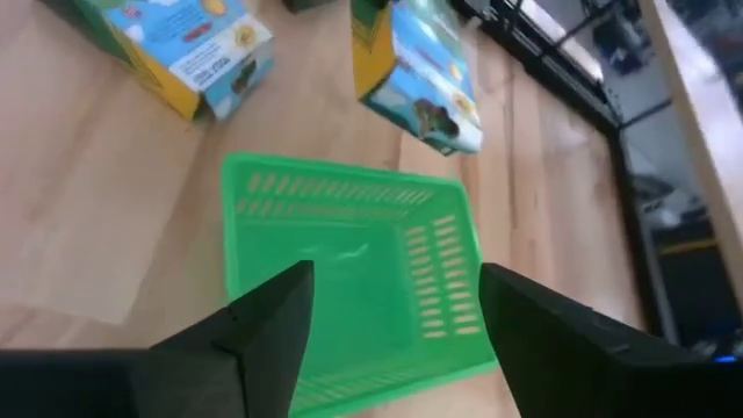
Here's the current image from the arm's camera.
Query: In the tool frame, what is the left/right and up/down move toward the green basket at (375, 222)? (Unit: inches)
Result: The gripper should go 0.3 inches to the left and 1.7 inches down.
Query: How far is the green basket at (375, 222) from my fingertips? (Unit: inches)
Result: That's about 6.0 inches.
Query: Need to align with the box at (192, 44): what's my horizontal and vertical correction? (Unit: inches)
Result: 4.2 inches to the left and 2.7 inches up.
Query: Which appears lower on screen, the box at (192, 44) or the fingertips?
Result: The fingertips are lower in the camera image.
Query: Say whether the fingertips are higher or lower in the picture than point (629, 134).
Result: In the picture, the fingertips appear lower than point (629, 134).
